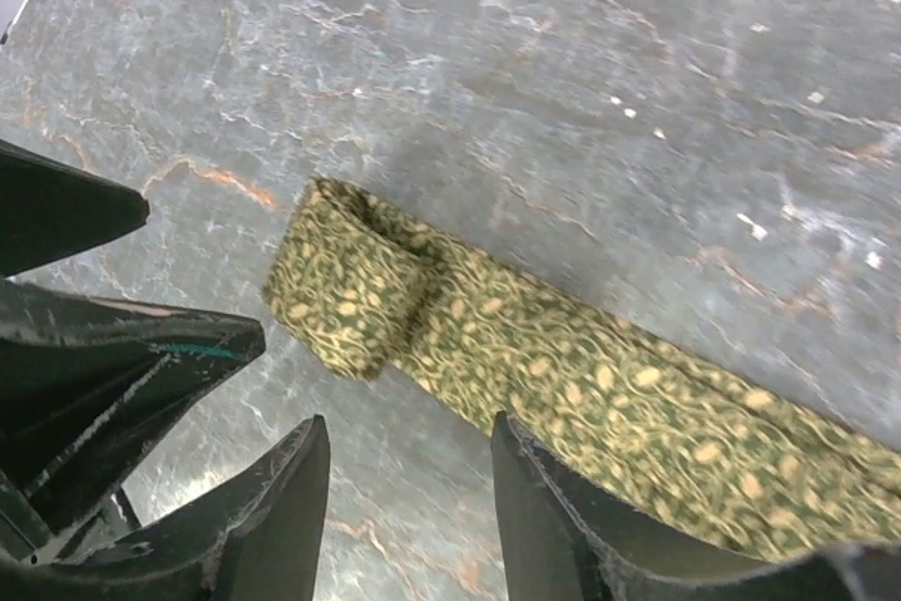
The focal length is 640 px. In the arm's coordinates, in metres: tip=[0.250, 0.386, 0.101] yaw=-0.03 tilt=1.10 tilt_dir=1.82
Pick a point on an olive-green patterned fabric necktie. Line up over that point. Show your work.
Olive-green patterned fabric necktie: pixel (750, 472)
Spot straight below the gripper: (535, 438)
Offset right in the picture ≈ 0.067 m
Offset up in the picture ≈ -0.011 m
Picture right, in the arm's axes = (cos(yaw), sin(yaw)) = (cos(-0.03), sin(-0.03)) = (1.000, -0.030)
Picture up, in the arm's axes = (-sin(yaw), cos(yaw)) = (0.030, 1.000)
Move = offset right × picture right + offset up × picture up = 0.067 × (1.000, -0.030) + (-0.011) × (0.030, 1.000) = (0.067, -0.013) m
New position = tip + move = (0.250, 0.386) + (0.067, -0.013) = (0.317, 0.373) m
Length of the move = √(0.067² + (-0.013)²) = 0.068 m
Lined up before the move (within 0.02 m)? 0.068 ≥ 0.02, so no
